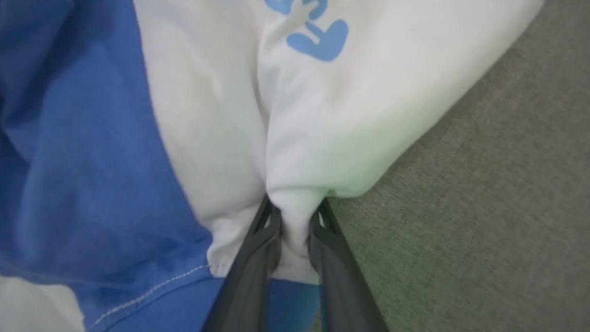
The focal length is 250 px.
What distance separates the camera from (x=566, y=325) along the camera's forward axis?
103mm

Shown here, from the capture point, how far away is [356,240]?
10.5cm

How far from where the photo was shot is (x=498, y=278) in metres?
0.104

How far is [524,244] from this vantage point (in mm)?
104

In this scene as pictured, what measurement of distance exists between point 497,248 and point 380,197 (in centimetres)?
5.4

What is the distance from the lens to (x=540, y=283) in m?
0.103

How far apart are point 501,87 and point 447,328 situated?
105 mm

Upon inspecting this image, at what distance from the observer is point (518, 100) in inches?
4.12

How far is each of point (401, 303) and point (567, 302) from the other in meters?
0.073

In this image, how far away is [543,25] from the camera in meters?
0.107

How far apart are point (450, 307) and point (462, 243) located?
1.08 inches

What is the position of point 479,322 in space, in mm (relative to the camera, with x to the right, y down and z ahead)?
(78, 66, 105)

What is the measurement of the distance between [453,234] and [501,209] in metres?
0.023

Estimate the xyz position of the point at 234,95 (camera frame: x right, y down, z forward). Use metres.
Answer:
(-0.024, -0.027, 0.100)

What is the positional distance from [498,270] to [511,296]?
13 mm

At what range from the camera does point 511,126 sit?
10.4cm

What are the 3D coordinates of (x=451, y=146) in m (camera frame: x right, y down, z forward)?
(0.064, -0.008, 0.104)

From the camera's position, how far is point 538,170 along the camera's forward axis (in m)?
0.104
